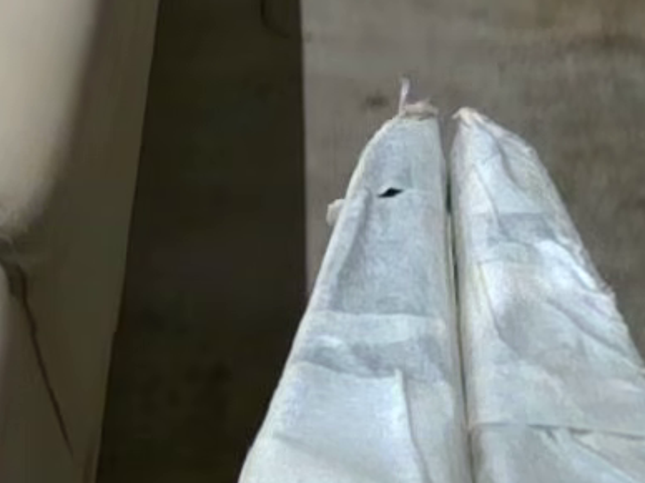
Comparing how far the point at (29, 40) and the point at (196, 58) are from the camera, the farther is the point at (196, 58).
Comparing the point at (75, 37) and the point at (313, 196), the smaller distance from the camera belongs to the point at (75, 37).
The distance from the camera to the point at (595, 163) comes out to 98.2cm.
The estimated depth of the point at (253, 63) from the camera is 104.4cm.
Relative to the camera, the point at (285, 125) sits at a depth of 99.7cm.
